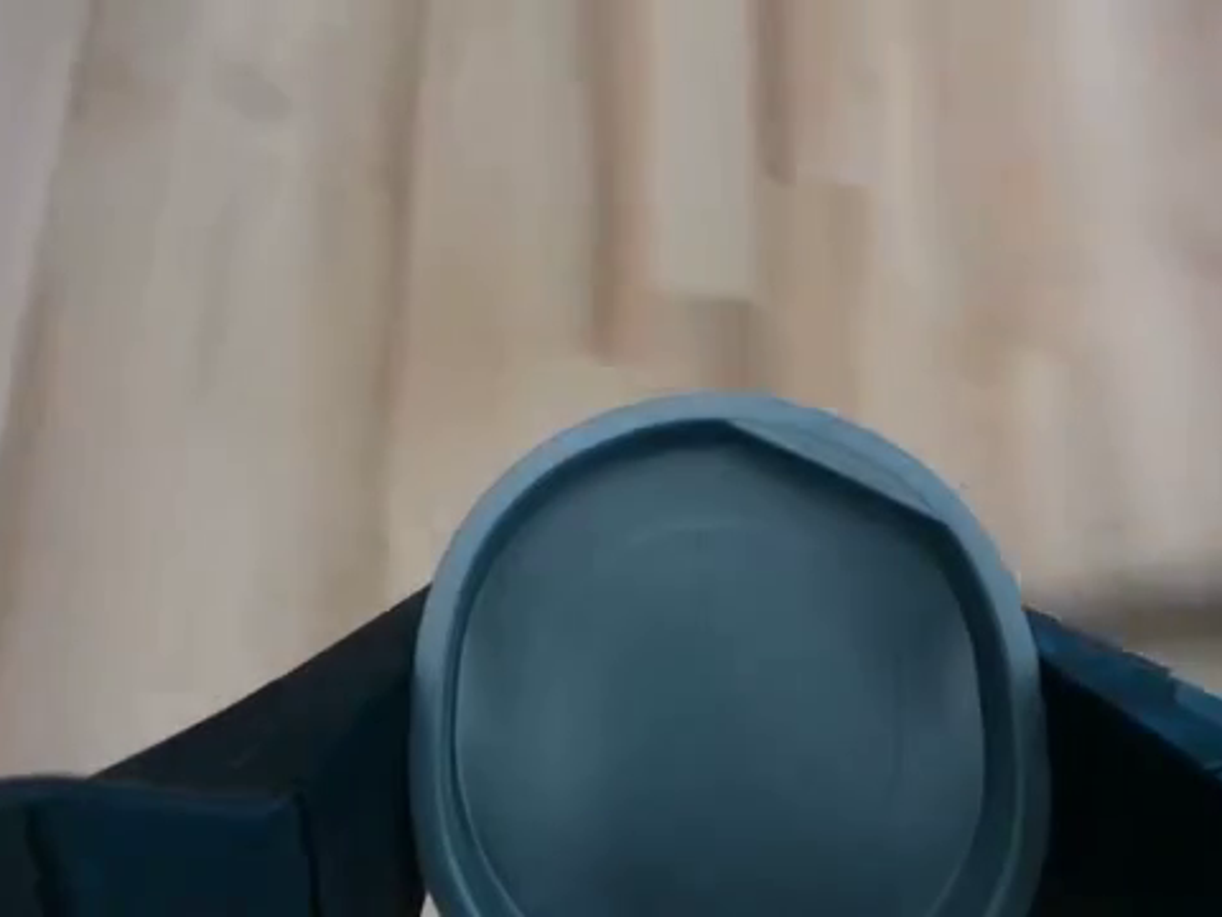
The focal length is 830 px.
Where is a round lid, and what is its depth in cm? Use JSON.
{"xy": [726, 696], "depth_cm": 8.6}
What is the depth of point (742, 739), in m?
0.086
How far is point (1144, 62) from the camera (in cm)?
34.5
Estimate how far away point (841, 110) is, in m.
0.336
